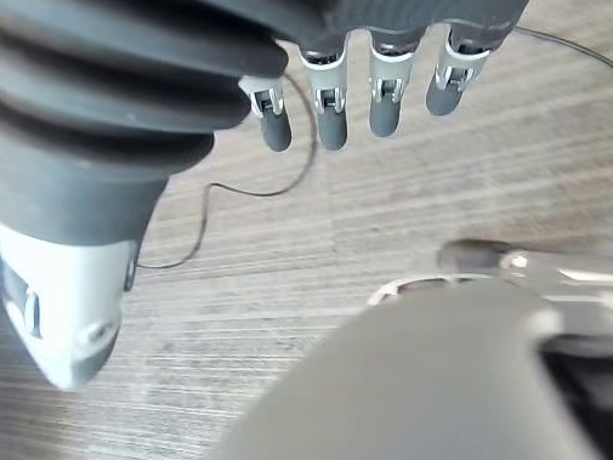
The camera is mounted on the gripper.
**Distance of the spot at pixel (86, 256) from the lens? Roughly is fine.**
0.12 m

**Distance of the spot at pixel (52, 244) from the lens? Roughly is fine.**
0.12 m

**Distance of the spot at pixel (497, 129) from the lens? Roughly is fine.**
0.58 m

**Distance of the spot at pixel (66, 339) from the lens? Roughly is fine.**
0.15 m

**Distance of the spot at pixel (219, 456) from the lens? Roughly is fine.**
0.08 m

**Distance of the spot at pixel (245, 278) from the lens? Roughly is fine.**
0.77 m

